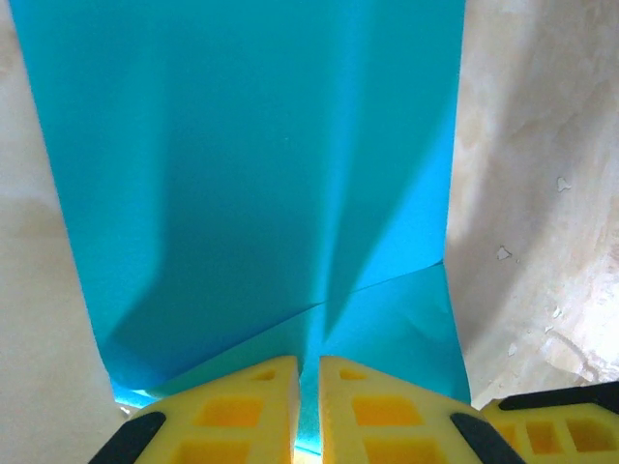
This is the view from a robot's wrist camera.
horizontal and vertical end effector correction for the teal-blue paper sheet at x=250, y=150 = left 0.4 in, up 2.1 in
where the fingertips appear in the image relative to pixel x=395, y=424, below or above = above
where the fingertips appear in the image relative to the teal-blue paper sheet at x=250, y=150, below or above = below
